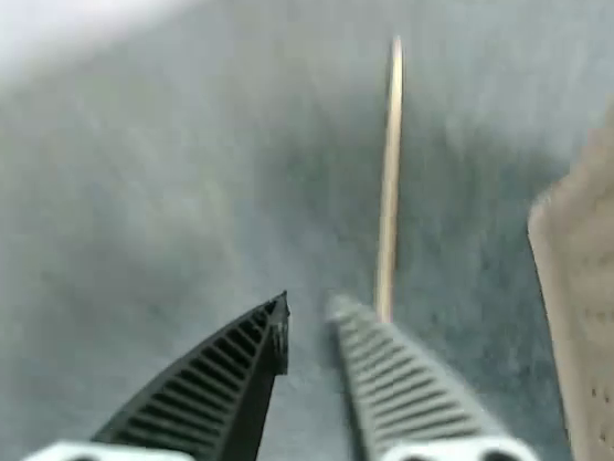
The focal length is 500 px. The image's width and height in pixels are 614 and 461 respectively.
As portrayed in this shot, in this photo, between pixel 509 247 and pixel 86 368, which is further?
pixel 86 368

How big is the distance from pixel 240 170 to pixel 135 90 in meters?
0.087

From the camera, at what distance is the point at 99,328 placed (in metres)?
0.258

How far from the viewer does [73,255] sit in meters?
0.271

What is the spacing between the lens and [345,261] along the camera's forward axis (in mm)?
234

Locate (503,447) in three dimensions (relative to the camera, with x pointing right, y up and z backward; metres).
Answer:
(0.030, -0.033, -0.077)

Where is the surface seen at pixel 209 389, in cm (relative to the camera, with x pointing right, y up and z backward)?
(-1.9, -3.1, -9.7)

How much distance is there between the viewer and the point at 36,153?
0.293m

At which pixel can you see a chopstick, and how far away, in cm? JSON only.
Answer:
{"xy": [390, 180], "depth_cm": 23.8}

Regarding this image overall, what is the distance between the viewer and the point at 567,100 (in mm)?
225

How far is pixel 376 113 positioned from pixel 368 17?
55 millimetres

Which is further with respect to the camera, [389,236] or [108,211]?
[108,211]

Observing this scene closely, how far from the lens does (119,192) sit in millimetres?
274

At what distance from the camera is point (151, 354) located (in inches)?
9.78

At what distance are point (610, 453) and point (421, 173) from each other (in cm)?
13.1

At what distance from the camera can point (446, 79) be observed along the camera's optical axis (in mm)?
243

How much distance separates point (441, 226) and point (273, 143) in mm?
95
